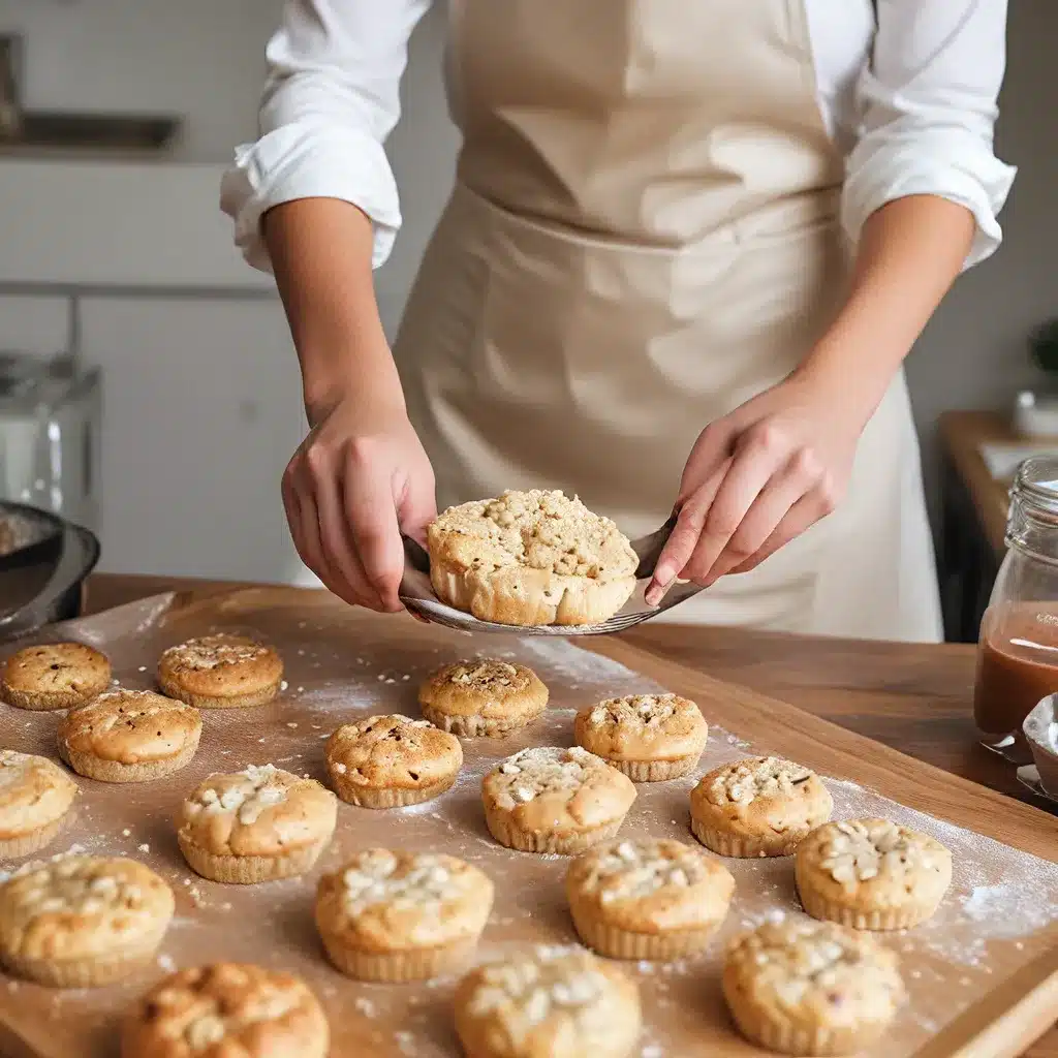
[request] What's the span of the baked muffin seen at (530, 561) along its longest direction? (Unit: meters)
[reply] I'd say 0.14 meters.
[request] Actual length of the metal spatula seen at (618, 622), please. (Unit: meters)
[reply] I'd say 0.20 meters.
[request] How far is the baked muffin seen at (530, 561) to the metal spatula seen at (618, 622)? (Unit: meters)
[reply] Roughly 0.08 meters in a straight line.
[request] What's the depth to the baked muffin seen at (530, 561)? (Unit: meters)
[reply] About 1.37 meters from the camera.
